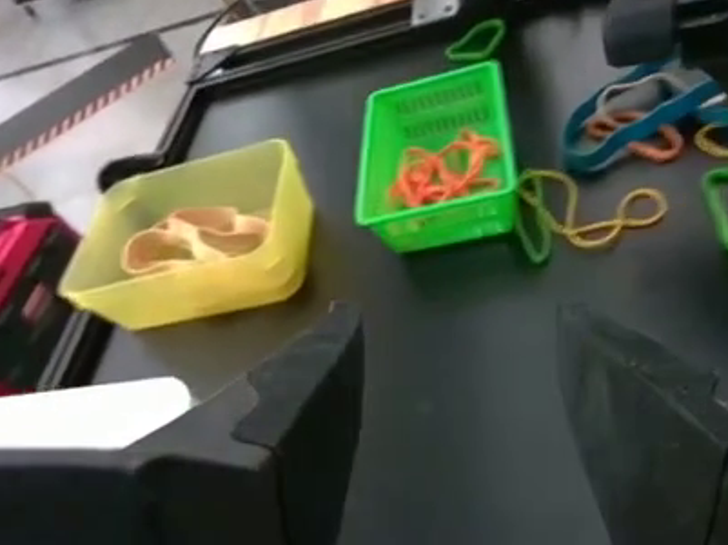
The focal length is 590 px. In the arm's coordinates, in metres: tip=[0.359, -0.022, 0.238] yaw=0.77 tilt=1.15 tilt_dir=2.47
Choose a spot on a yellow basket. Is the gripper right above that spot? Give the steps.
Yellow basket: pixel (247, 178)
Going straight down, the gripper lands: below the picture
Gap right in the picture ≈ -0.216 m
Gap up in the picture ≈ 0.328 m
Picture right, in the arm's axes = (cos(yaw), sin(yaw)) = (cos(0.77), sin(0.77)) = (0.718, 0.696)
Picture up, in the arm's axes = (-sin(yaw), cos(yaw)) = (-0.696, 0.718)
Move = gap right × picture right + gap up × picture up = -0.216 × (0.718, 0.696) + 0.328 × (-0.696, 0.718) = (-0.383, 0.085) m
Goal = tip + move = (0.359, -0.022) + (-0.383, 0.085) = (-0.024, 0.063) m
Length of the move = √((-0.383)² + 0.085²) = 0.392 m
Lined up (within 0.02 m)? 0.392 ≥ 0.02, so no
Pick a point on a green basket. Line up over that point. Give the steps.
Green basket: pixel (425, 109)
Going straight down, the gripper lands: below the picture
Gap right in the picture ≈ -0.054 m
Gap up in the picture ≈ 0.365 m
Picture right, in the arm's axes = (cos(yaw), sin(yaw)) = (cos(0.77), sin(0.77)) = (0.718, 0.696)
Picture up, in the arm's axes = (-sin(yaw), cos(yaw)) = (-0.696, 0.718)
Move = gap right × picture right + gap up × picture up = -0.054 × (0.718, 0.696) + 0.365 × (-0.696, 0.718) = (-0.293, 0.224) m
Goal = tip + move = (0.359, -0.022) + (-0.293, 0.224) = (0.066, 0.202) m
Length of the move = √((-0.293)² + 0.224²) = 0.369 m
Already lined up (within 0.02 m)? 0.369 ≥ 0.02, so no
